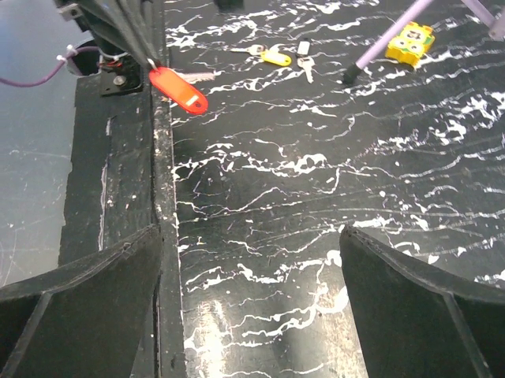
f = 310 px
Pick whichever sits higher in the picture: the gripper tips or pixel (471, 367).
The gripper tips are higher in the picture.
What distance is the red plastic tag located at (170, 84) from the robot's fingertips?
The fingertips are 15cm from the red plastic tag located at (170, 84).
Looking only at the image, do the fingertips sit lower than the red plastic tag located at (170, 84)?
Yes.
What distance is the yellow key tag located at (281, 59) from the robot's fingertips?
The fingertips are 41cm from the yellow key tag located at (281, 59).
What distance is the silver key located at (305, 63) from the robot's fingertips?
The fingertips are 41cm from the silver key located at (305, 63).
